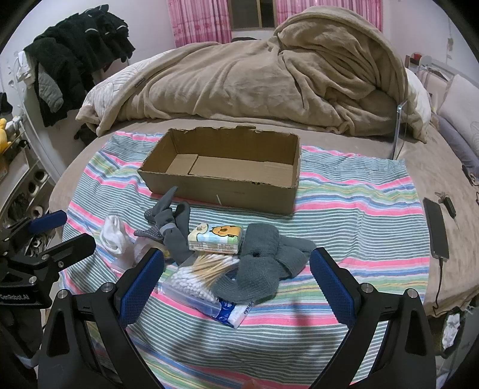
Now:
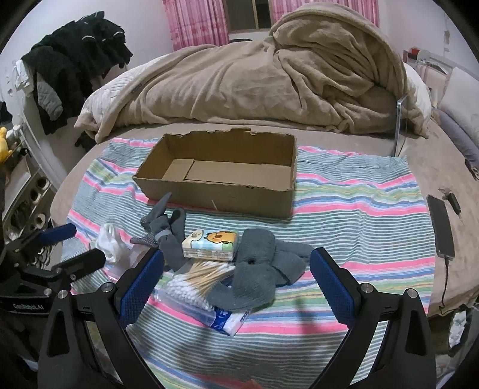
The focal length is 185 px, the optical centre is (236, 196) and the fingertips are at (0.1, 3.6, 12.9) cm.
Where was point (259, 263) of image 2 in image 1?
[264, 256]
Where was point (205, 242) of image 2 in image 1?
[210, 235]
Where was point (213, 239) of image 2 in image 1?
[218, 232]
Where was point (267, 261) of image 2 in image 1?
[271, 255]
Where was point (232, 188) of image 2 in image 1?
[237, 183]
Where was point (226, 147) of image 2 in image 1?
[230, 144]
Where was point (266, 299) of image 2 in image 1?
[270, 291]
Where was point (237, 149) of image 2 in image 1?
[241, 146]
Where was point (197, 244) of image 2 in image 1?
[203, 237]
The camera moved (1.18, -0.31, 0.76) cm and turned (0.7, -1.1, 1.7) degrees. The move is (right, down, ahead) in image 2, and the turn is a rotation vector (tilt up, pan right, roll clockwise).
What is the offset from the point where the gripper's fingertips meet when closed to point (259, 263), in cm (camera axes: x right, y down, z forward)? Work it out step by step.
Match in image 1: (264, 256)
Lens distortion: too large to triangulate
Depth ≈ 19.0 cm
Right of the camera ≈ 2.5 cm
Down from the camera ≈ 7.4 cm
From the fingertips = (right, down, depth) − fingertips = (2.5, 7.4, 19.0) − (0.1, 3.6, 12.9) = (2.4, 3.8, 6.1) cm
Between the fingers? no
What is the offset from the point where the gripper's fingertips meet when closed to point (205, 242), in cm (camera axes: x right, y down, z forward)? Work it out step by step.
Match in image 1: (210, 235)
Lens distortion: too large to triangulate
Depth ≈ 21.1 cm
Right of the camera ≈ -3.7 cm
Down from the camera ≈ 5.5 cm
From the fingertips = (right, down, depth) − fingertips = (-3.7, 5.5, 21.1) − (0.1, 3.6, 12.9) = (-3.8, 1.9, 8.2) cm
Between the fingers? no
